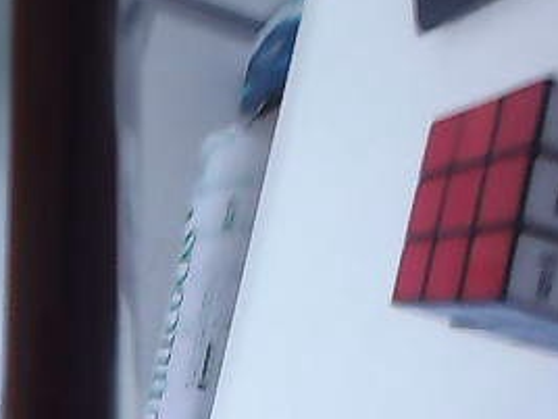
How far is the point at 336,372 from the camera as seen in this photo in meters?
0.44

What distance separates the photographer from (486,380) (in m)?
0.33

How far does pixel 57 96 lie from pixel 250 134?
68.7 centimetres

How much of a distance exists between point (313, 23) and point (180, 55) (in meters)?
0.25

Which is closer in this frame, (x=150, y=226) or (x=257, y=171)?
(x=257, y=171)

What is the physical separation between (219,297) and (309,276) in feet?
0.65

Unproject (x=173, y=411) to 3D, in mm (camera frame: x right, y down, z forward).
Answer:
(-74, 143, 666)

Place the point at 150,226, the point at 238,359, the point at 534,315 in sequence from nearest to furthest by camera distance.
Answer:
the point at 534,315 < the point at 238,359 < the point at 150,226

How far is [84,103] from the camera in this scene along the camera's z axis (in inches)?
3.27

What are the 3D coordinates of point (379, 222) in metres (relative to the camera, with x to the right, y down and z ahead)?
(0.047, 0.006, 0.449)

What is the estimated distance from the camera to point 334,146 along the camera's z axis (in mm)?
532

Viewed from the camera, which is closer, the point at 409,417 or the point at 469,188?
the point at 469,188

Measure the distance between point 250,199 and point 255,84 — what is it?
0.14m

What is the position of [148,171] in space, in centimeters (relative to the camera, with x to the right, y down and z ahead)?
(-11.4, -3.3, 82.1)

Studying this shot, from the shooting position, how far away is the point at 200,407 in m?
0.66

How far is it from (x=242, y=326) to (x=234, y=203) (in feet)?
0.54

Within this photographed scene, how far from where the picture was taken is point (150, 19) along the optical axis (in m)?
0.85

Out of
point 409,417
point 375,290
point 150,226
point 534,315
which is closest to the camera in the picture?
point 534,315

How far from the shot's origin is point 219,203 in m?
0.73

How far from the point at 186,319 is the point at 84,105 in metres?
0.62

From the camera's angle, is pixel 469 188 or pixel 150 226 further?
pixel 150 226

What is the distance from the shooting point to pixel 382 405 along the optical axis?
15.53 inches

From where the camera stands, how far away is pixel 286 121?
0.63 meters
